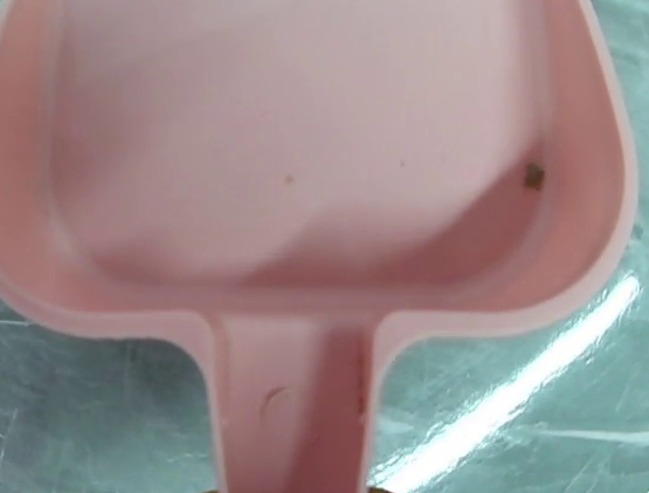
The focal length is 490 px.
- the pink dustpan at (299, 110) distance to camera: 11 cm
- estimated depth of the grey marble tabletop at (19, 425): 18 cm
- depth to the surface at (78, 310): 7 cm
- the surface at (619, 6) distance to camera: 18 cm
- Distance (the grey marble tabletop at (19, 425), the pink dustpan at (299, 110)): 19 cm
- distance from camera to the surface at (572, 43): 10 cm
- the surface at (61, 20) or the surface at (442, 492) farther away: the surface at (442, 492)
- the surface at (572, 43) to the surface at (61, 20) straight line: 13 cm
